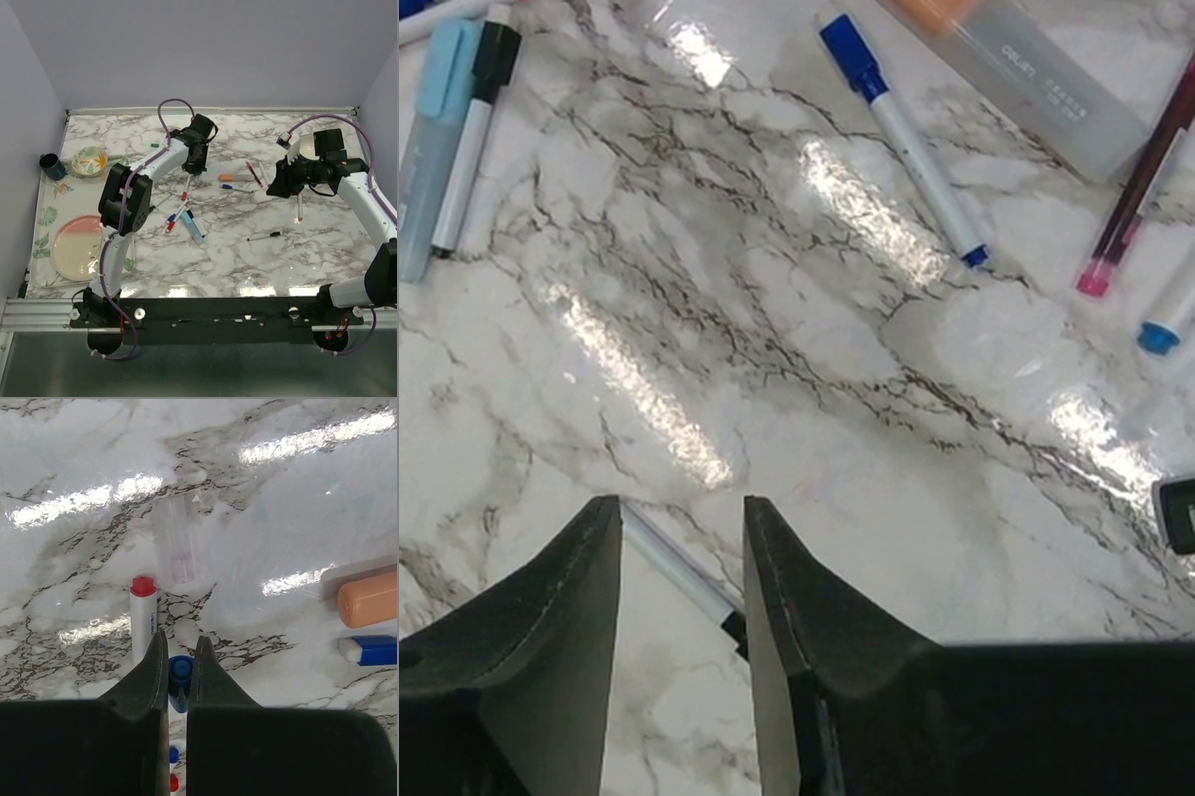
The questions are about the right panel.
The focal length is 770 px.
The remaining forward travel before the fingers are even with the blue-capped pen located at (x=854, y=53) is 19.8cm.
The arm's lateral step to align the jaws with the blue-capped pen located at (x=854, y=53) is 5.9cm right.
The along-axis distance from the fingertips to the light-blue highlighter located at (x=429, y=155) works out to 22.6cm.
The pink pen located at (x=1178, y=126) lies to the gripper's right.
Seen from the camera, the pink pen located at (x=1178, y=126) lies at a depth of 24.9cm.
In the photo, the light-blue highlighter located at (x=429, y=155) is found to the left of the gripper.
